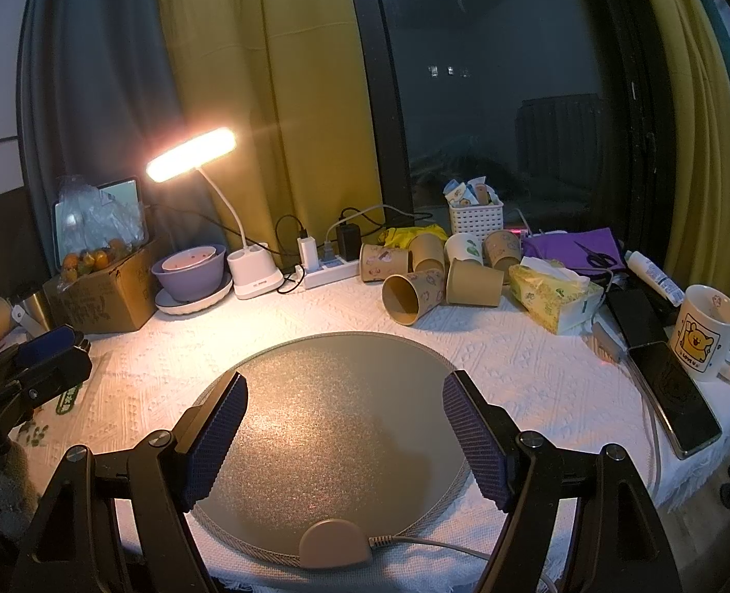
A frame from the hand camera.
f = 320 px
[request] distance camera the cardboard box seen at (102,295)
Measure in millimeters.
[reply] 478 mm
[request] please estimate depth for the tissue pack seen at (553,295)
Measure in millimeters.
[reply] 360 mm
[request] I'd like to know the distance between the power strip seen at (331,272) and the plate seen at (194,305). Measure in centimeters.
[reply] 28.1 cm
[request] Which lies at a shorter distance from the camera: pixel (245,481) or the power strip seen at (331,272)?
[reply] pixel (245,481)
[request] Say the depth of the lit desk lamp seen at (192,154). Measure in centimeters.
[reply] 43.3 cm
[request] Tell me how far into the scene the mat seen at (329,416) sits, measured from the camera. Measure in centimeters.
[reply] 31.1 cm
